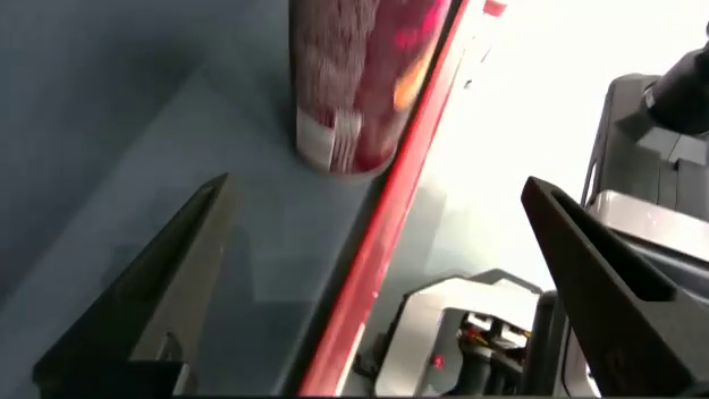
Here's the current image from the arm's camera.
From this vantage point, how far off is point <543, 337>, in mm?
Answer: ~443 millimeters.
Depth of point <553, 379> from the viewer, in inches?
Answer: ~14.6 inches.
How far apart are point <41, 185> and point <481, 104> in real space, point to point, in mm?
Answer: ~1513 millimeters.
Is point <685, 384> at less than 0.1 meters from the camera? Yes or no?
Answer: Yes.
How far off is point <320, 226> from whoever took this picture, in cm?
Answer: ~20.5 centimeters.
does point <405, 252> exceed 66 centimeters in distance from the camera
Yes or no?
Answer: Yes.
